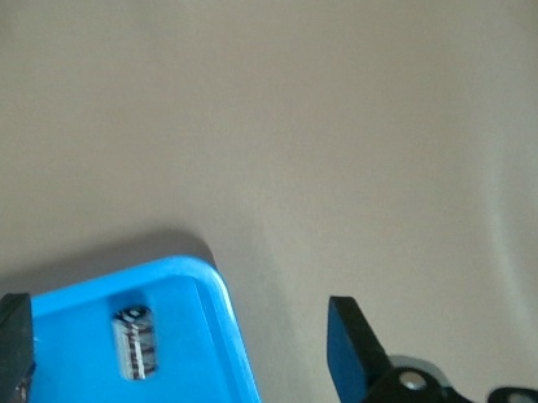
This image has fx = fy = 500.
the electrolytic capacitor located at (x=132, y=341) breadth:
1.1 in.
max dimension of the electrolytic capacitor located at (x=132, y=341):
2.1 in.
